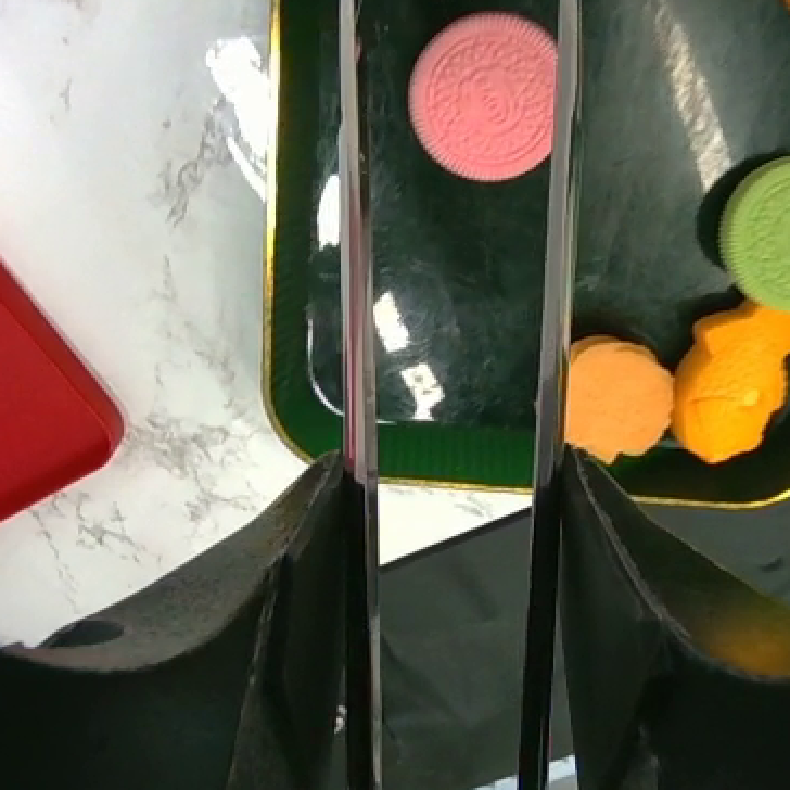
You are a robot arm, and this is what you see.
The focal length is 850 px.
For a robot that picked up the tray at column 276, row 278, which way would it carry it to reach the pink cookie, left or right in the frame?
right

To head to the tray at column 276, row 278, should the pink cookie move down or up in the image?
down

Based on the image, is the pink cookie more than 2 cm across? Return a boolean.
true

